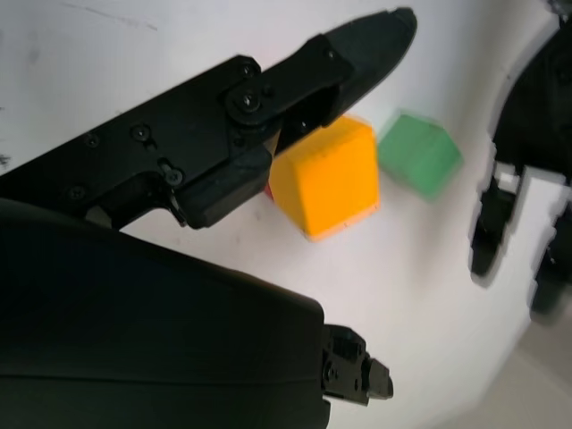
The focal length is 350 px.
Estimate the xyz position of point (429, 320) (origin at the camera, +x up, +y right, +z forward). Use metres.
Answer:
(-0.150, 0.193, 0.498)

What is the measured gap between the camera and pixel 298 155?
16.3 cm

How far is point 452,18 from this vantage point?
0.910ft

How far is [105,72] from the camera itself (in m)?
0.188

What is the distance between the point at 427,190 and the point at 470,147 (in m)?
0.120

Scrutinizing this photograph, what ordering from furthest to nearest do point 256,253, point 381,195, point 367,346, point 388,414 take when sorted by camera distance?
point 388,414
point 367,346
point 381,195
point 256,253

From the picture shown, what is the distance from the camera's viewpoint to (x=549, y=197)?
484mm

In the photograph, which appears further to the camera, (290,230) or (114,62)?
(290,230)

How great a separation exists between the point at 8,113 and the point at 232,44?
0.125 m

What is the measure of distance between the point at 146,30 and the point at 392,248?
0.303 m

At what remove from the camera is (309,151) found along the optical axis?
164mm

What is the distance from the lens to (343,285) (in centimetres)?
37.5

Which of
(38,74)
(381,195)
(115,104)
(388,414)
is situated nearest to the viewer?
(38,74)

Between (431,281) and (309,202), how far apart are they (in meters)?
0.339

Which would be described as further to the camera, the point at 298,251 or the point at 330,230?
the point at 298,251

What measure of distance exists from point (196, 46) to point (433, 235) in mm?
324

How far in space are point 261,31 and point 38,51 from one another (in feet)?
0.391

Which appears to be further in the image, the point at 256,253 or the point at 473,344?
the point at 473,344

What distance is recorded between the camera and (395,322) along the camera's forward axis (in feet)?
1.505

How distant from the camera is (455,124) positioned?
33.6 cm

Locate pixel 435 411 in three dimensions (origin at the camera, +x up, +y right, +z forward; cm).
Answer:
(-38.7, 28.0, 68.7)

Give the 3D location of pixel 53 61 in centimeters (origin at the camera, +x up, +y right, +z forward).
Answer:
(7.8, -12.2, 17.6)

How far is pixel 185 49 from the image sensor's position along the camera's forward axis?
0.201 metres
